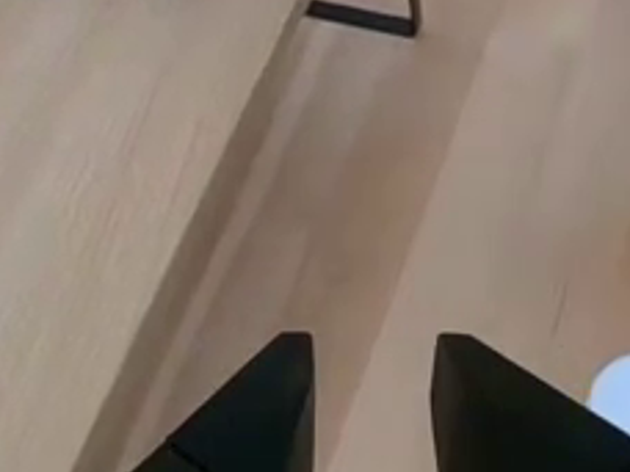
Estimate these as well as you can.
From where this photo was taken, how far away is the surface at (562, 56)?
=> 19 inches
Looking at this photo, is the surface at (465, 89) or the surface at (64, 180) farther from where the picture was taken?
=> the surface at (465, 89)
What distance separates the shelf at (9, 200) from the camera?
=> 12 inches
